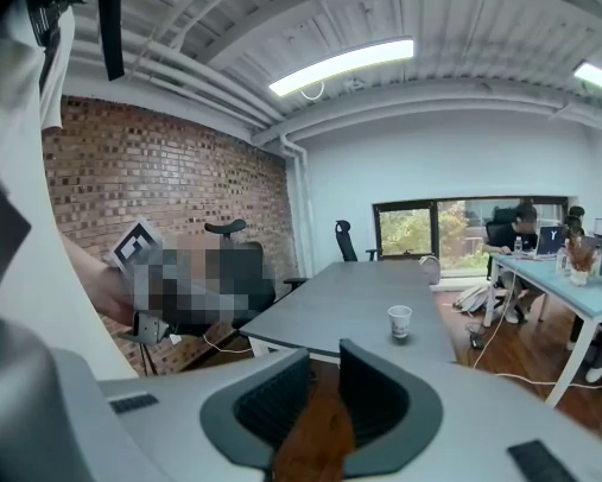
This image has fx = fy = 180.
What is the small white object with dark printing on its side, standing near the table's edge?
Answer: It is a paper cup.
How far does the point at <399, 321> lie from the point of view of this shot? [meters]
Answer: about 0.47 metres
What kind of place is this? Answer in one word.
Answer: Office
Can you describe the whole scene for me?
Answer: This is an indoor room with a brick wall on the left, a white wall with a low window at the back, and exposed pipes along the ceiling. Grey tables fill the middle with office chairs around them, and people sit at a light blue table on the right. Dark gripper jaws show at the bottom of the view.
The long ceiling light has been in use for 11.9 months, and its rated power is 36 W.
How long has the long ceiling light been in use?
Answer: 11.9 months
